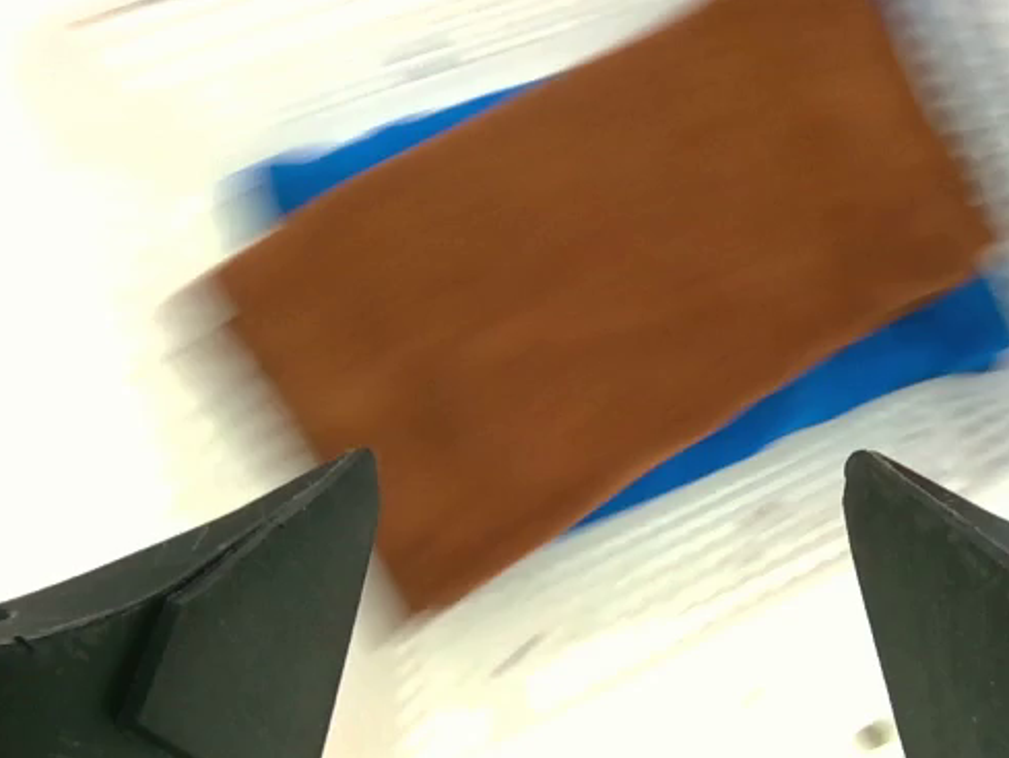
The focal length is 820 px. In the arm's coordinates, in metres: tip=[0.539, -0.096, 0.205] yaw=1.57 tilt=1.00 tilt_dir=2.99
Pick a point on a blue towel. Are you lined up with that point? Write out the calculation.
Blue towel: pixel (956, 335)
Going straight down, the gripper lands at: (514, 466)
Error right in the image ≈ 0.180 m
Error up in the image ≈ 0.053 m
Image right, in the arm's axes = (cos(yaw), sin(yaw)) = (cos(1.57), sin(1.57)) = (0.001, 1.000)
Image up, in the arm's axes = (-sin(yaw), cos(yaw)) = (-1.000, 0.001)
Move = error right · image right + error up · image up = 0.180 · (0.001, 1.000) + 0.053 · (-1.000, 0.001) = (-0.053, 0.180) m
New position = tip + move = (0.539, -0.096) + (-0.053, 0.180) = (0.486, 0.084) m
Distance to move = √((-0.053)² + 0.180²) = 0.188 m
Lined up (within 0.02 m)? 0.188 ≥ 0.02, so no
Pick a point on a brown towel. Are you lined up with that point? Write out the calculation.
Brown towel: pixel (551, 294)
Going straight down, the gripper lands at: (514, 466)
Error right in the image ≈ 0.014 m
Error up in the image ≈ 0.065 m
Image right, in the arm's axes = (cos(yaw), sin(yaw)) = (cos(1.57), sin(1.57)) = (0.001, 1.000)
Image up, in the arm's axes = (-sin(yaw), cos(yaw)) = (-1.000, 0.001)
Move = error right · image right + error up · image up = 0.014 · (0.001, 1.000) + 0.065 · (-1.000, 0.001) = (-0.065, 0.014) m
New position = tip + move = (0.539, -0.096) + (-0.065, 0.014) = (0.474, -0.082) m
Distance to move = √((-0.065)² + 0.014²) = 0.066 m
Lined up (within 0.02 m)? 0.066 ≥ 0.02, so no
